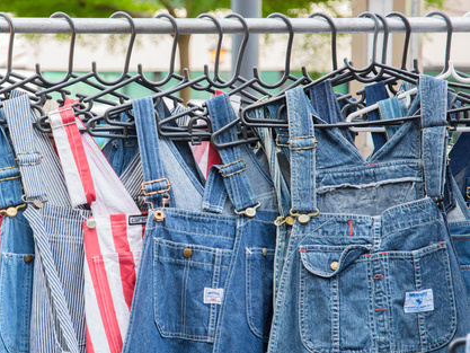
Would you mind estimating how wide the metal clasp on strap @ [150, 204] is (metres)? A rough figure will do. 0.04 metres.
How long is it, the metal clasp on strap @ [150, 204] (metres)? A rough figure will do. 0.06 metres.
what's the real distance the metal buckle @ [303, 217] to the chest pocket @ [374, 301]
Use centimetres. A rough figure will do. 15 centimetres.
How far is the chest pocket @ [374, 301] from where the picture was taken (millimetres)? 1306 millimetres.
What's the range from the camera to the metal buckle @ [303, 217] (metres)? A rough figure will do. 1.32 metres.
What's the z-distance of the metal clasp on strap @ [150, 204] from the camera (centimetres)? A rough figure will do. 134 centimetres.
